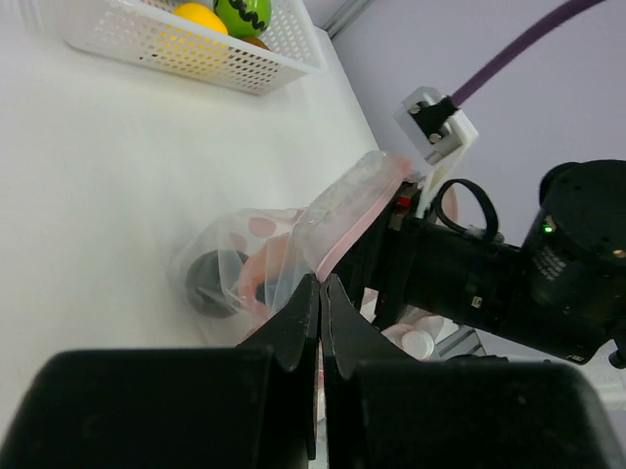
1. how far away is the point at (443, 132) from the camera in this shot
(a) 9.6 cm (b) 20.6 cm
b
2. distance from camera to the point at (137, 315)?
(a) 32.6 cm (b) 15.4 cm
a
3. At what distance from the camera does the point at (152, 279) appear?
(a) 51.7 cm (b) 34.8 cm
b
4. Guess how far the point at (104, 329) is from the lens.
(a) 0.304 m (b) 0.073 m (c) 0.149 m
a
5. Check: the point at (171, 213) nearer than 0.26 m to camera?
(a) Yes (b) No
b
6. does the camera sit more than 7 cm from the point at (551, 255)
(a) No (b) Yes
b
